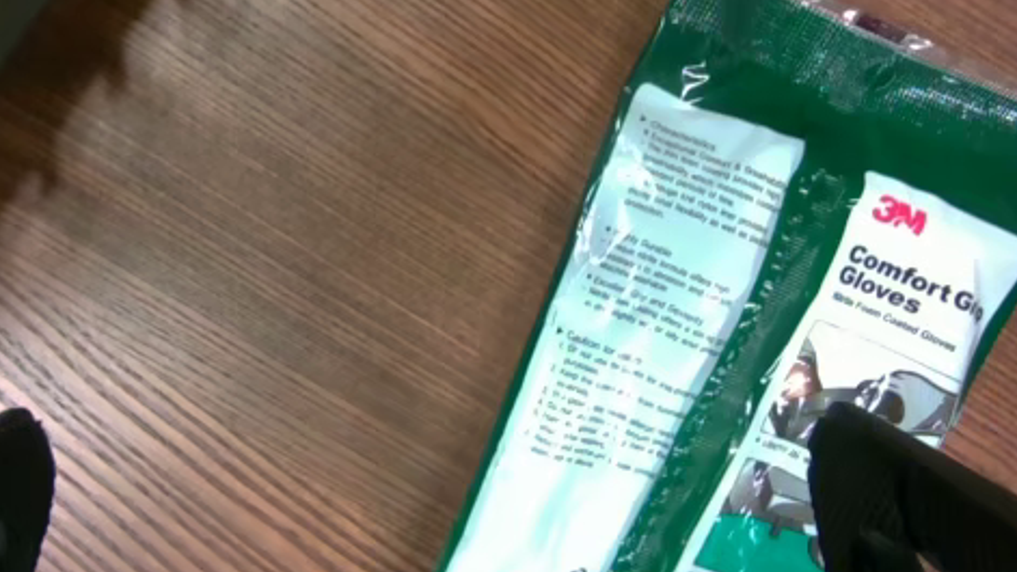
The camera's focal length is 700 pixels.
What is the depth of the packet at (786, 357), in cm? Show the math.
Real size: about 12.6 cm
Endpoints: (564, 255), (946, 431)
Size in pixels = sqrt((946 - 564)^2 + (431 - 255)^2) = 421 px
Distance = focal length * real size / size in pixels = 700 * 12.6 / 421 = 21.0 cm
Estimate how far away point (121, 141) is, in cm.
22.0
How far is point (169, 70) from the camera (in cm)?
21.8
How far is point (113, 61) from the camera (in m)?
0.218
